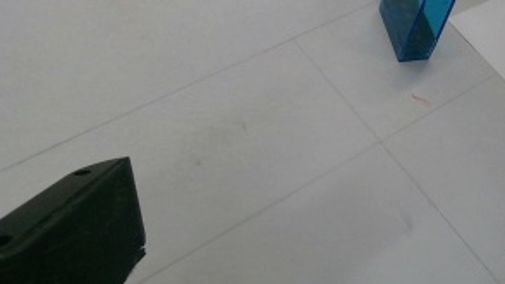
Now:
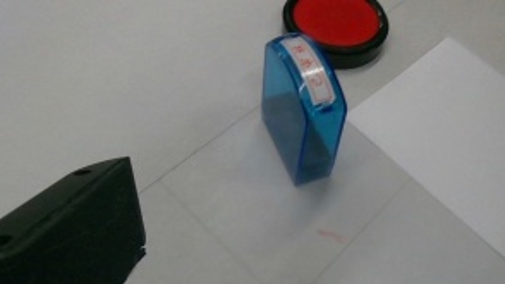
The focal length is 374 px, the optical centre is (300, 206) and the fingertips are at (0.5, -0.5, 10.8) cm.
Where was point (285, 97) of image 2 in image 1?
out of view
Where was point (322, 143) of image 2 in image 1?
[428, 25]
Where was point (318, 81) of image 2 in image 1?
out of view
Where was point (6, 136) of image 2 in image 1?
out of view
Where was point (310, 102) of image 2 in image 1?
out of view
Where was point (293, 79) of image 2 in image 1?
out of view
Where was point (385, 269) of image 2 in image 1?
[462, 131]
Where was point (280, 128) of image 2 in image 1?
[394, 16]
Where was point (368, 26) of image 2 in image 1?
out of view
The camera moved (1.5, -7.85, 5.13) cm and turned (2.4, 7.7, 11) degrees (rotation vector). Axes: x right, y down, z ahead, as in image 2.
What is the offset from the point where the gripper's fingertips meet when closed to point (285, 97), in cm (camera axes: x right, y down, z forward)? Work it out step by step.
Match in image 1: out of view, so can't triangulate
Depth by eye: about 16.4 cm
Right of the camera = (x - centre x) * depth / focal length = (285 - 300) * 16.4 / 374 = -0.7 cm
Down from the camera = (y - centre y) * depth / focal length = (97 - 206) * 16.4 / 374 = -4.8 cm
From the fingertips = (right, down, depth) - fingertips = (-0.7, -4.8, 16.4) - (0.5, -0.5, 10.8) = (-1.2, -4.3, 5.6) cm
Between the fingers? no
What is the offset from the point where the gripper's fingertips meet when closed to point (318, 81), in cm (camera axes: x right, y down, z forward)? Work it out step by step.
Match in image 1: out of view, so can't triangulate
Depth by eye: about 15.1 cm
Right of the camera = (x - centre x) * depth / focal length = (318 - 300) * 15.1 / 374 = 0.7 cm
Down from the camera = (y - centre y) * depth / focal length = (81 - 206) * 15.1 / 374 = -5.0 cm
From the fingertips = (right, down, depth) - fingertips = (0.7, -5.0, 15.1) - (0.5, -0.5, 10.8) = (0.2, -4.5, 4.3) cm
Between the fingers? no
